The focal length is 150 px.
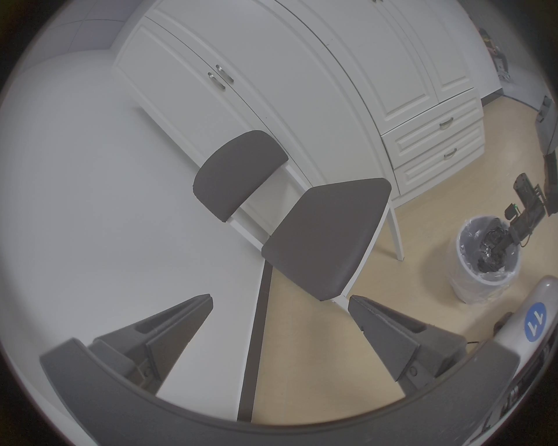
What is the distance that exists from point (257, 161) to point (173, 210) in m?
0.54

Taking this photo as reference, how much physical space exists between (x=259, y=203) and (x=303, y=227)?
15.68 inches

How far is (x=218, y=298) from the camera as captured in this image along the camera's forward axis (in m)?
0.70

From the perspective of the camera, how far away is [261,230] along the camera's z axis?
3.493 ft

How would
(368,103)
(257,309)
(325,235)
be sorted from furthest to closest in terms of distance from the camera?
(257,309), (368,103), (325,235)

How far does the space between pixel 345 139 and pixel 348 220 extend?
1.394 feet

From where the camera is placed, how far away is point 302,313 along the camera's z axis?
72.7 cm

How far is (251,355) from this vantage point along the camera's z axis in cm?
63.7

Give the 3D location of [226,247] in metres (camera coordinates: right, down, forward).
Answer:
(-0.322, 0.150, 0.906)

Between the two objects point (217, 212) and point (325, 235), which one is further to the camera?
point (217, 212)

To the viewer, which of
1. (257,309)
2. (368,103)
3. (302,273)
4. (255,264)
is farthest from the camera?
(255,264)

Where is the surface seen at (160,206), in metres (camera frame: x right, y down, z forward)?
(-0.612, -0.089, 0.654)

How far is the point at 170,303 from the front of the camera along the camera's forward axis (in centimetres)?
50.2

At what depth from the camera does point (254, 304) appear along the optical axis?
2.793ft

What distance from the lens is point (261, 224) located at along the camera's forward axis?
0.91 m

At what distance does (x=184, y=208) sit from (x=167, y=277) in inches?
15.79

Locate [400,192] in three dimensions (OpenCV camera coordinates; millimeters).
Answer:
(679, -172, 688)

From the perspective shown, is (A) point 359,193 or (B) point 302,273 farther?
(A) point 359,193

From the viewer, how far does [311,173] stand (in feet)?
2.27

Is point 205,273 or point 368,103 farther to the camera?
point 205,273

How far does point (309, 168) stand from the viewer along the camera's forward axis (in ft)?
2.22

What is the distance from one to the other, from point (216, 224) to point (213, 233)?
7.7 centimetres

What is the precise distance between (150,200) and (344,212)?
865 millimetres
